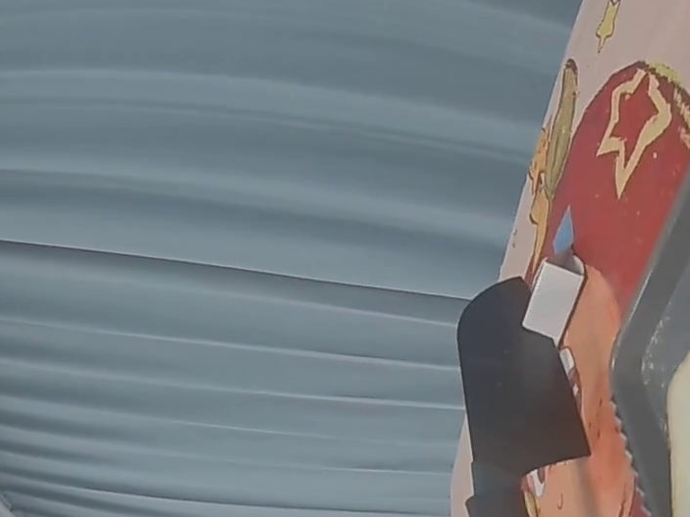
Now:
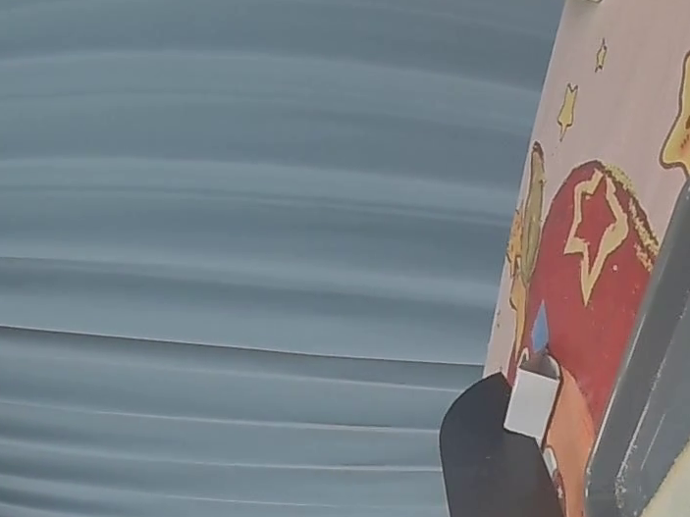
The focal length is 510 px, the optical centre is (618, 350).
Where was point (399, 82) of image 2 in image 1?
[426, 8]
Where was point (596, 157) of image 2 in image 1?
[639, 58]
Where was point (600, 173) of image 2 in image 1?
[642, 72]
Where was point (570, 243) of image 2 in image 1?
[604, 144]
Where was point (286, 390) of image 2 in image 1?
[289, 316]
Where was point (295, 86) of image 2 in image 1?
[321, 6]
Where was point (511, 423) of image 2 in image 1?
[530, 321]
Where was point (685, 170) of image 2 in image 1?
out of view
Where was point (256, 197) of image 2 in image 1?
[272, 118]
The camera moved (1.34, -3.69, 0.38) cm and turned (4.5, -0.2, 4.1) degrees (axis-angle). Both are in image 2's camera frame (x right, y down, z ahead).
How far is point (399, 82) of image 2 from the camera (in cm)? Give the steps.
Same point in image 1: (426, 8)
Lens distortion: too large to triangulate
Depth: about 76.3 cm
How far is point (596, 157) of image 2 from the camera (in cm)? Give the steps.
Same point in image 1: (639, 58)
Lens distortion: too large to triangulate
Depth: about 27.1 cm
